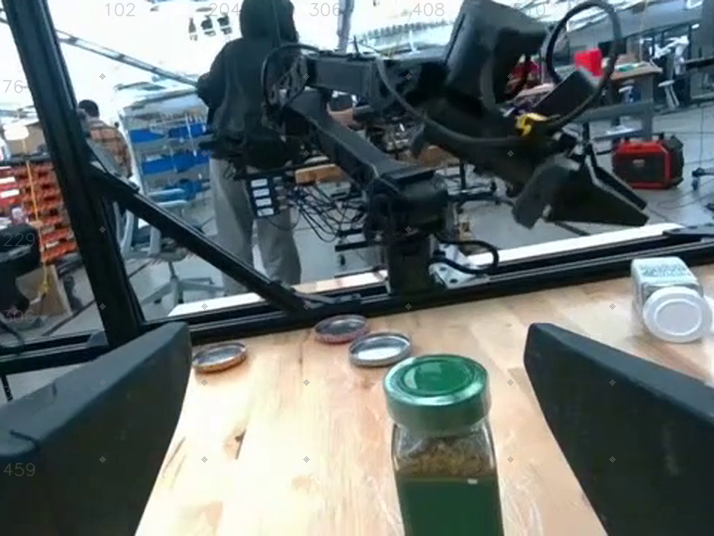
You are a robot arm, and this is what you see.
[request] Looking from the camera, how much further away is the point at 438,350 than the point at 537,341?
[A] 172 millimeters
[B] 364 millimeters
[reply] B
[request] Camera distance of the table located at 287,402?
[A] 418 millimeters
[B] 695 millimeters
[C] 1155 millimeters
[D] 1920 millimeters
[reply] A
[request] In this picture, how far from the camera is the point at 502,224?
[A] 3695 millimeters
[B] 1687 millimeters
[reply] A
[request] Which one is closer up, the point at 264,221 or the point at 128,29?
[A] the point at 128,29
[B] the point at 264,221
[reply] B
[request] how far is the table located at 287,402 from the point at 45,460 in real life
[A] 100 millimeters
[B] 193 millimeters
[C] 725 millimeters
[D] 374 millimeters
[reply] D
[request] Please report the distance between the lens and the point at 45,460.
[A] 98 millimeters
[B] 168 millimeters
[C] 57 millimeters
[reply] C
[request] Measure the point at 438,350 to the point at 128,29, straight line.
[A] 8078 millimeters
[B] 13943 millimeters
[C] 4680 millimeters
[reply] C
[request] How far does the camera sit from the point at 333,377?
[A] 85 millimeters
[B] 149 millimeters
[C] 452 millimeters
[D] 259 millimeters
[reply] C
